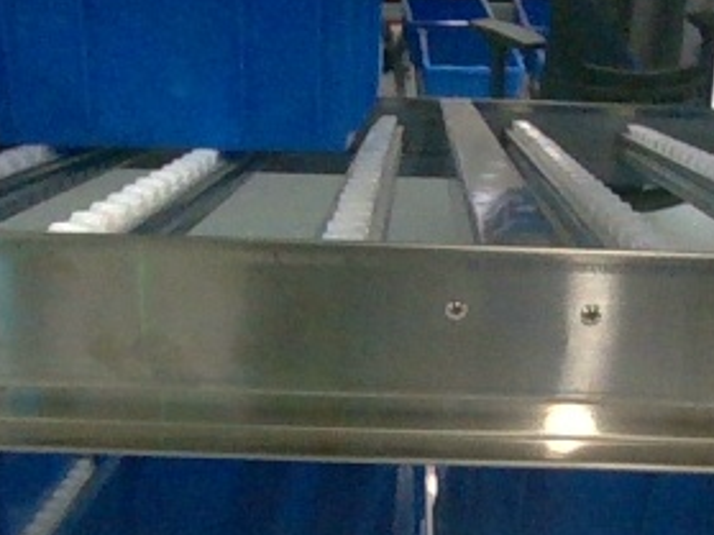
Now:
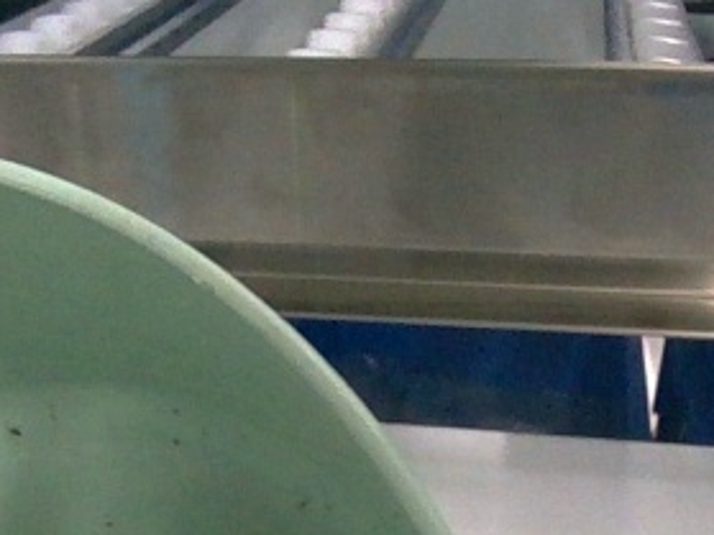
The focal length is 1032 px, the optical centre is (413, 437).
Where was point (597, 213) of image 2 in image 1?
[259, 357]
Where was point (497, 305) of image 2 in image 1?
[184, 436]
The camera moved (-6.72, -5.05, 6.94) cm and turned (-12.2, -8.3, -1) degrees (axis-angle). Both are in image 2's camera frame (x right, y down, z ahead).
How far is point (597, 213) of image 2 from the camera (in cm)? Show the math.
In image 1: (259, 357)
Lens distortion: small
Corrected for the turn = (259, 357) rotated by (12.2, 8.3, 1) degrees = (410, 129)
Disparity in x = 410 - 597 = -187 px
Pixels from centre = 410 - 413 = -3 px
Depth = (focal length · move right - pixels from centre · move ahead) / disparity = (1032 · (-6.72) - (-3) · 6.94) / (-187) = (-6935.04 - (-20.82)) / (-187) = -6914.22 / (-187) = 37.0 cm
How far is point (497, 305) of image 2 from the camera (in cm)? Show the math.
In image 1: (184, 436)
Lens distortion: small
Corrected for the turn = (184, 436) rotated by (12.2, 8.3, 1) degrees = (336, 212)
Disparity in x = 336 - 497 = -161 px
Pixels from centre = 336 - 413 = -77 px
Depth = (focal length · move right - pixels from centre · move ahead) / disparity = (1032 · (-6.72) - (-77) · 6.94) / (-161) = (-6935.04 - (-534.38)) / (-161) = -6400.66 / (-161) = 39.8 cm
